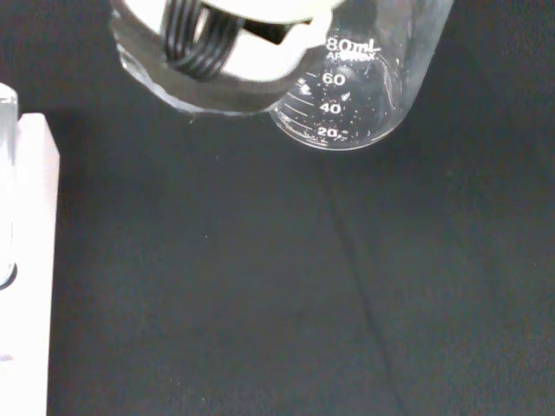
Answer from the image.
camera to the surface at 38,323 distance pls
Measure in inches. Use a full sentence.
Seen from the camera, the surface at 38,323 lies at a depth of 13.1 in.
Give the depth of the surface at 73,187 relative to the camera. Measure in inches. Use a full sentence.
Relative to the camera, the surface at 73,187 sits at a depth of 15.9 in.
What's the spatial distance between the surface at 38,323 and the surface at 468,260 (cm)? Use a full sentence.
In the real scene, the surface at 38,323 and the surface at 468,260 are separated by 29.9 cm, point to point.
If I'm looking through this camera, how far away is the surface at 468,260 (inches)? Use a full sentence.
From where the picture was taken, the surface at 468,260 is about 15.6 in away.
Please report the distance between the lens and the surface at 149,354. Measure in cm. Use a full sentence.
The surface at 149,354 sits 34.7 cm from the camera.
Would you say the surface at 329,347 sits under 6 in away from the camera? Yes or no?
No.
